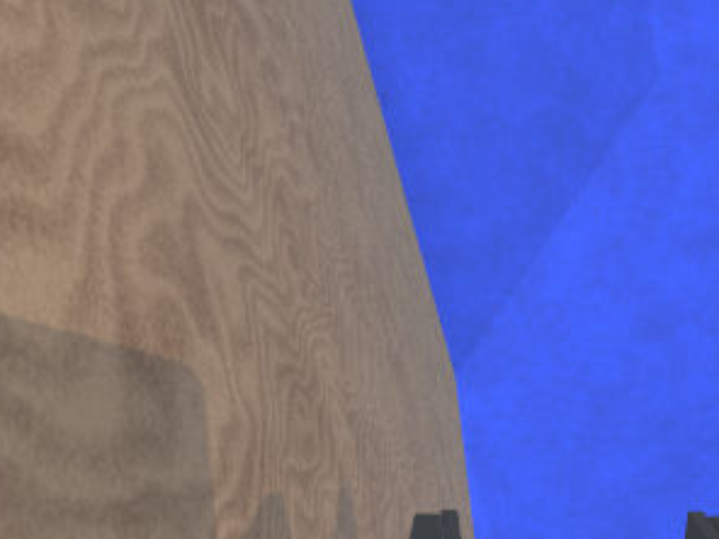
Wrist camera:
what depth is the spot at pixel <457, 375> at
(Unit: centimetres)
103.5 cm

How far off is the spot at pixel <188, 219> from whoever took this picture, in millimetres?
179 mm

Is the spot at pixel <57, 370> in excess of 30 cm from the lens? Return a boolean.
false

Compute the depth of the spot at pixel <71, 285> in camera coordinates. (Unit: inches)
4.8 in

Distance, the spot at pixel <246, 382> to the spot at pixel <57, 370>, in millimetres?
80 mm

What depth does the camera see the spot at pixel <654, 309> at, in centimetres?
98.9 cm

